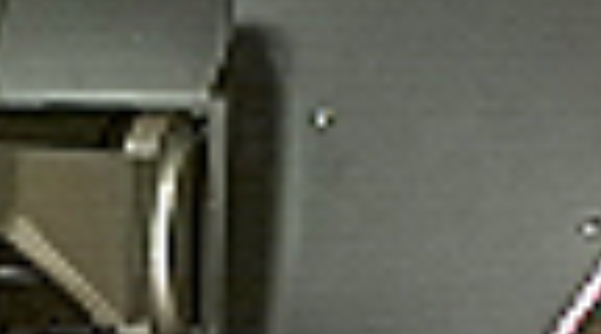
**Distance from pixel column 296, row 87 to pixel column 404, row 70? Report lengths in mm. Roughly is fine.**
Best guess: 57 millimeters.

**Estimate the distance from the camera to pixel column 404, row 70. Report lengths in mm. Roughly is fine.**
406 millimeters, roughly.

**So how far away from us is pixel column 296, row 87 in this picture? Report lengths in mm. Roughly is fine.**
Roughly 410 millimeters from the viewpoint.

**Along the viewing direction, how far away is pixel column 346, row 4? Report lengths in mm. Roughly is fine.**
The depth is 414 millimeters.

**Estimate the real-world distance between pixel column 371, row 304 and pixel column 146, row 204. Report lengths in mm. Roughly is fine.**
About 129 millimeters apart.

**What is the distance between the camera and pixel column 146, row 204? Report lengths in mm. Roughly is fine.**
Looks like 329 millimeters.

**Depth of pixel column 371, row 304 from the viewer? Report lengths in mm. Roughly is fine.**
I'd say 390 millimeters.

